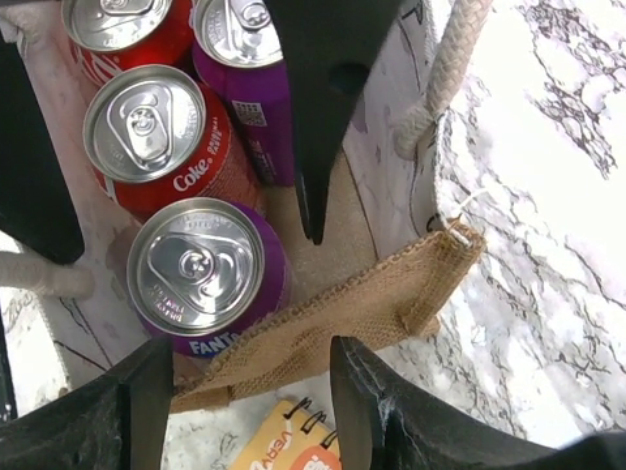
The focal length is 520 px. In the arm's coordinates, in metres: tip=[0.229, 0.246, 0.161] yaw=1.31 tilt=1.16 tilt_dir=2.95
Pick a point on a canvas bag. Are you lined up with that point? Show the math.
Canvas bag: pixel (390, 263)
Where the gripper would land, going straight down: (256, 348)
Error right in the picture ≈ 0.041 m
Error up in the picture ≈ 0.023 m
Picture right, in the arm's axes = (cos(yaw), sin(yaw)) = (cos(1.31), sin(1.31)) = (0.258, 0.966)
Picture up, in the arm's axes = (-sin(yaw), cos(yaw)) = (-0.966, 0.258)
Move = error right * picture right + error up * picture up = 0.041 * (0.258, 0.966) + 0.023 * (-0.966, 0.258) = (-0.012, 0.046) m
Goal = tip + move = (0.229, 0.246) + (-0.012, 0.046) = (0.217, 0.292) m
Length of the move = sqrt((-0.012)^2 + 0.046^2) = 0.048 m
Lined up (within 0.02 m)? 0.048 >= 0.02, so no
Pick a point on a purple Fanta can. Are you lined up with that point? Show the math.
Purple Fanta can: pixel (236, 51)
Where the gripper would land, going straight down: (256, 348)
Error right in the picture ≈ -0.012 m
Error up in the picture ≈ 0.128 m
Picture right, in the arm's axes = (cos(yaw), sin(yaw)) = (cos(1.31), sin(1.31)) = (0.258, 0.966)
Picture up, in the arm's axes = (-sin(yaw), cos(yaw)) = (-0.966, 0.258)
Move = error right * picture right + error up * picture up = -0.012 * (0.258, 0.966) + 0.128 * (-0.966, 0.258) = (-0.127, 0.021) m
Goal = tip + move = (0.229, 0.246) + (-0.127, 0.021) = (0.102, 0.267) m
Length of the move = sqrt((-0.127)^2 + 0.021^2) = 0.129 m
Lined up (within 0.02 m)? 0.129 >= 0.02, so no
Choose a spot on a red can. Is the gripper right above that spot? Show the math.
Red can: pixel (163, 145)
Where the gripper would land, going straight down: (256, 348)
Error right in the picture ≈ -0.043 m
Error up in the picture ≈ 0.087 m
Picture right, in the arm's axes = (cos(yaw), sin(yaw)) = (cos(1.31), sin(1.31)) = (0.258, 0.966)
Picture up, in the arm's axes = (-sin(yaw), cos(yaw)) = (-0.966, 0.258)
Move = error right * picture right + error up * picture up = -0.043 * (0.258, 0.966) + 0.087 * (-0.966, 0.258) = (-0.095, -0.019) m
Goal = tip + move = (0.229, 0.246) + (-0.095, -0.019) = (0.134, 0.227) m
Length of the move = sqrt((-0.095)^2 + (-0.019)^2) = 0.097 m
Lined up (within 0.02 m)? 0.097 >= 0.02, so no
